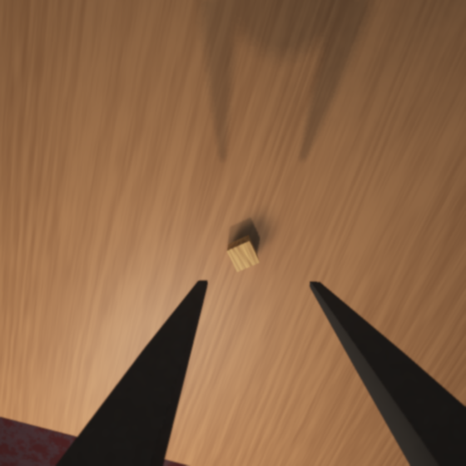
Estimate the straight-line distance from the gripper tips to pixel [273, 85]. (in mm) 172 mm
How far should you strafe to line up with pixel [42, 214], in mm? left: 211 mm
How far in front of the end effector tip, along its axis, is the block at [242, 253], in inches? 2.8 in
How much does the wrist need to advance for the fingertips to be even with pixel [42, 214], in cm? 9.6 cm
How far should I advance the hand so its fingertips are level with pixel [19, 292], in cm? 9.4 cm
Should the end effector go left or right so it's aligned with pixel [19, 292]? left
